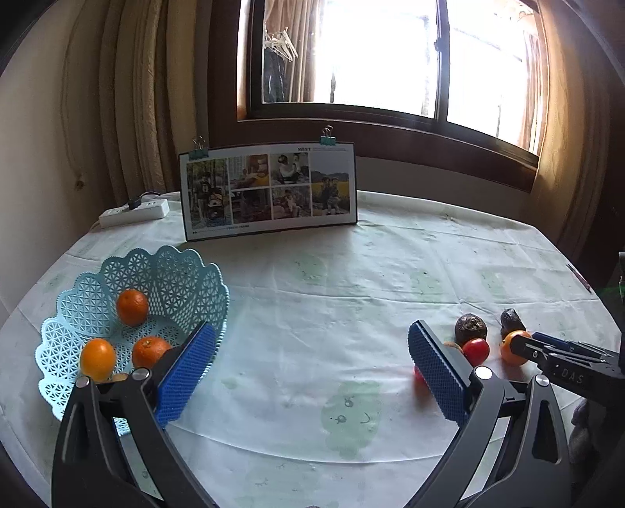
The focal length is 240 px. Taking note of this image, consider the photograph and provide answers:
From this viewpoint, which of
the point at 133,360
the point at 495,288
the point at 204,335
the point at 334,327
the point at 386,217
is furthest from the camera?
the point at 386,217

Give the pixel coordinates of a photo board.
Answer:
(270, 190)

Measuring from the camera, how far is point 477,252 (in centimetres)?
35.1

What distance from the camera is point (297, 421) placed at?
0.485ft

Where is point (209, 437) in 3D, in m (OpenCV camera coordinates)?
(-0.074, 0.134, 0.128)

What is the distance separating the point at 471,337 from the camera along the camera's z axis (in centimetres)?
19.1

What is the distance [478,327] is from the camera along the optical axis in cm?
19.1

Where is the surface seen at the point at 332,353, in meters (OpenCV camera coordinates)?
(0.019, 0.087, 0.201)

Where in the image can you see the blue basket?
(78, 301)

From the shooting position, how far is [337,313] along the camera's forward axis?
242mm

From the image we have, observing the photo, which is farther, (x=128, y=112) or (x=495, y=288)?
(x=128, y=112)

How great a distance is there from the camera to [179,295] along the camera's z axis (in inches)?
9.05

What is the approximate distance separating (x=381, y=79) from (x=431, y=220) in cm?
67.3

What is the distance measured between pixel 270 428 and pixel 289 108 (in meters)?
0.899

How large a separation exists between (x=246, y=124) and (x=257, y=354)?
2.429ft

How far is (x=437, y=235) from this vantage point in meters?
0.391

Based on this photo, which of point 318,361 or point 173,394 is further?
point 318,361

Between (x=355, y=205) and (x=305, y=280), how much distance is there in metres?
0.190

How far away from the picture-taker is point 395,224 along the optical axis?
16.40 inches
